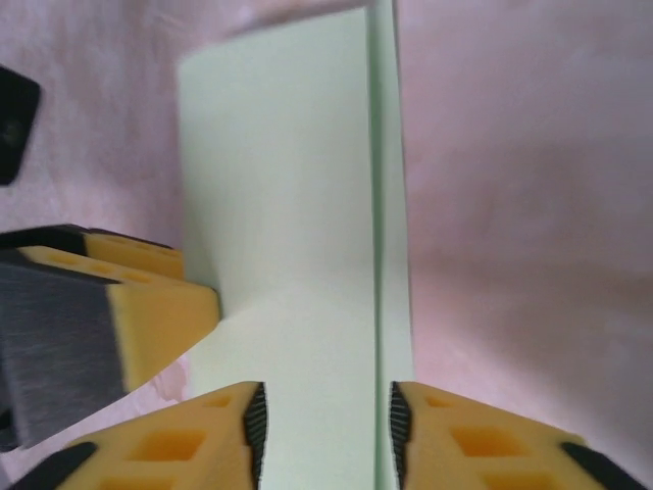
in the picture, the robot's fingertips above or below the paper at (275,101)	Below.
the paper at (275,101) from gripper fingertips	107 mm.
